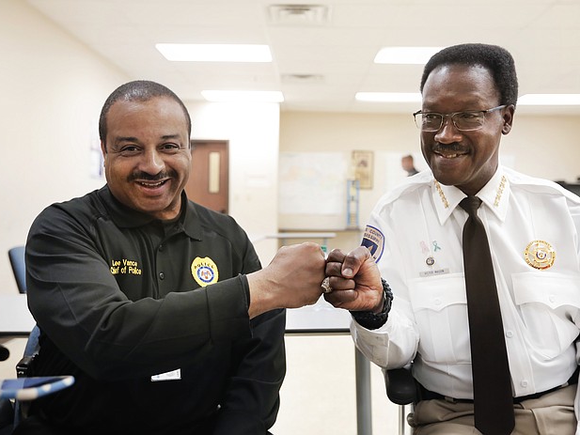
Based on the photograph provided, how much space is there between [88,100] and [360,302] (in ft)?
17.7

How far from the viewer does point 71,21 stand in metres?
4.74

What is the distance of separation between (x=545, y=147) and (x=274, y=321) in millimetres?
9474

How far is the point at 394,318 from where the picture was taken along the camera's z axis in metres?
1.28

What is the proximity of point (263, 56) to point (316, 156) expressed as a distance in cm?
366

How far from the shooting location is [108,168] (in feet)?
4.06

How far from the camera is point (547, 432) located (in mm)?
1209

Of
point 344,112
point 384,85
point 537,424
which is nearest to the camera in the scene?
point 537,424

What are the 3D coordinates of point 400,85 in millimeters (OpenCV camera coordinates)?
(1569, -1861, 7091)

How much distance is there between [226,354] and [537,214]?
3.02ft

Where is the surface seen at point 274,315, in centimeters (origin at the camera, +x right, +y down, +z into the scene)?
(-4, 26, 132)

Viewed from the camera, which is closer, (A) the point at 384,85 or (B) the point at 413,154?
(A) the point at 384,85

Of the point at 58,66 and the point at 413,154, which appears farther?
the point at 413,154

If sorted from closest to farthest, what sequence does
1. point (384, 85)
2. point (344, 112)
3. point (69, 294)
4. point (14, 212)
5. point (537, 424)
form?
1. point (69, 294)
2. point (537, 424)
3. point (14, 212)
4. point (384, 85)
5. point (344, 112)

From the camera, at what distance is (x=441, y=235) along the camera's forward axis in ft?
4.52

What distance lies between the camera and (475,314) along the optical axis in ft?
4.08

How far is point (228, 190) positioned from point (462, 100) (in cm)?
745

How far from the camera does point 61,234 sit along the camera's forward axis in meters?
1.11

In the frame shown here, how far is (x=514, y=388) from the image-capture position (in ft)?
4.06

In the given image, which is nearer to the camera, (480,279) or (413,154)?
(480,279)

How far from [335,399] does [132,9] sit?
11.8 feet

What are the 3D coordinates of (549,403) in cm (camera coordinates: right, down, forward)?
(65, 46, 124)

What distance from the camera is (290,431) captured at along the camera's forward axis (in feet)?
8.47
